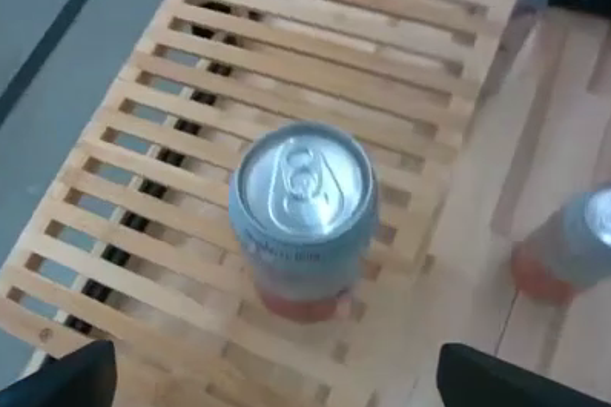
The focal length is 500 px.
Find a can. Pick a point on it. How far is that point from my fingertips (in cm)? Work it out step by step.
Where the fingertips would meet: pixel (279, 363), depth ≈ 11.0 cm
Can: pixel (304, 218), depth ≈ 19.4 cm
Ahead = object depth - fingertip depth = 19.4 - 11.0 = 8.4 cm
Right of the fingertips ≈ 1.8 cm
Down from the fingertips ≈ -4.1 cm
Distance = √(ahead² + right² + down²) = √(8.4² + 1.8² + (-4.1)²) = 9.5 cm
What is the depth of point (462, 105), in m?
0.334
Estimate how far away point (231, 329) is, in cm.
30.8
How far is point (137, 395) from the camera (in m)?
0.304
